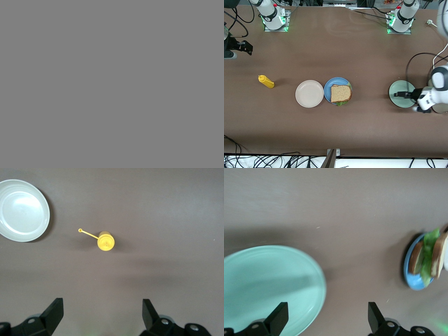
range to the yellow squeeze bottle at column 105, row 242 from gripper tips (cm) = 22.0
